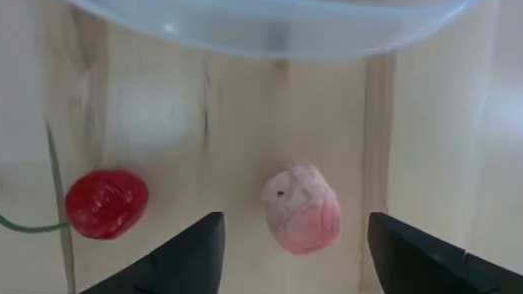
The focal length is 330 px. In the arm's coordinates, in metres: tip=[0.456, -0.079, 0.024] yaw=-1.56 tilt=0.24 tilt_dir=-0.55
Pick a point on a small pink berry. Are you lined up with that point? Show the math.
Small pink berry: at (300, 208)
Spot straight below the gripper: (304, 224)
Offset right in the image ≈ -0.001 m
Offset up in the image ≈ 0.005 m
Image right, in the arm's axes = (cos(yaw), sin(yaw)) = (cos(-1.56), sin(-1.56)) = (0.011, -1.000)
Image up, in the arm's axes = (-sin(yaw), cos(yaw)) = (1.000, 0.011)
Move = offset right · image right + offset up · image up = -0.001 · (0.011, -1.000) + 0.005 · (1.000, 0.011) = (0.005, 0.001) m
Goal = tip + move = (0.456, -0.079) + (0.005, 0.001) = (0.461, -0.078) m
Length of the move = √(0.005² + 0.001²) = 0.005 m
Lined up (within 0.02 m)? 0.005 < 0.02, so yes
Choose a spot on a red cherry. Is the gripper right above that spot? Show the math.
Red cherry: at (106, 204)
Spot straight below the gripper: (304, 224)
Offset right in the image ≈ -0.065 m
Offset up in the image ≈ 0.008 m
Image right, in the arm's axes = (cos(yaw), sin(yaw)) = (cos(-1.56), sin(-1.56)) = (0.011, -1.000)
Image up, in the arm's axes = (-sin(yaw), cos(yaw)) = (1.000, 0.011)
Move = offset right · image right + offset up · image up = -0.065 · (0.011, -1.000) + 0.008 · (1.000, 0.011) = (0.007, 0.065) m
Goal = tip + move = (0.456, -0.079) + (0.007, 0.065) = (0.463, -0.014) m
Length of the move = √(0.007² + 0.065²) = 0.065 m
Lined up (within 0.02 m)? 0.065 ≥ 0.02, so no
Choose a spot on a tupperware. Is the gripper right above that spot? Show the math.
Tupperware: at (267, 20)
Spot straight below the gripper: (304, 224)
Offset right in the image ≈ -0.010 m
Offset up in the image ≈ 0.071 m
Image right, in the arm's axes = (cos(yaw), sin(yaw)) = (cos(-1.56), sin(-1.56)) = (0.011, -1.000)
Image up, in the arm's axes = (-sin(yaw), cos(yaw)) = (1.000, 0.011)
Move = offset right · image right + offset up · image up = -0.010 · (0.011, -1.000) + 0.071 · (1.000, 0.011) = (0.071, 0.011) m
Goal = tip + move = (0.456, -0.079) + (0.071, 0.011) = (0.527, -0.068) m
Length of the move = √(0.071² + 0.011²) = 0.072 m
Lined up (within 0.02 m)? 0.072 ≥ 0.02, so no
